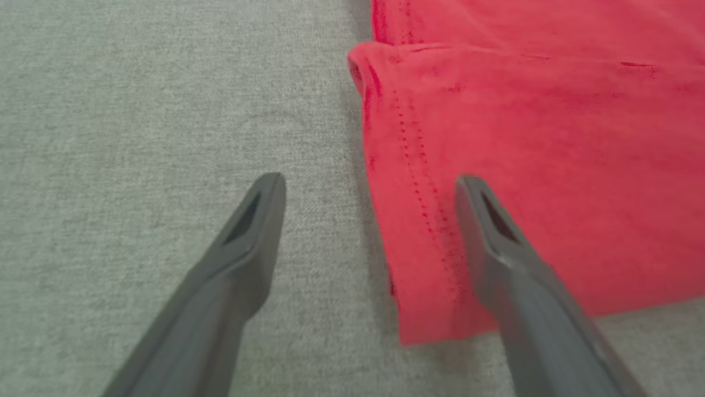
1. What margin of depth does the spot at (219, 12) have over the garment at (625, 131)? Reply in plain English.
Roughly 39 mm farther from the camera.
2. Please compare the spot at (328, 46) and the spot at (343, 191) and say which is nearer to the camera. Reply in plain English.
The closer one is the spot at (343, 191).
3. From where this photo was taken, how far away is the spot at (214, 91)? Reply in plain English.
About 150 mm from the camera.
